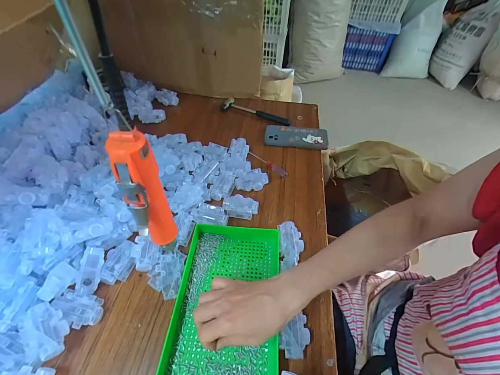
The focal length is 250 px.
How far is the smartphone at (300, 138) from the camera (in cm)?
65.6
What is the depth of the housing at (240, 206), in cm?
49.9
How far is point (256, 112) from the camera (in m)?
0.709
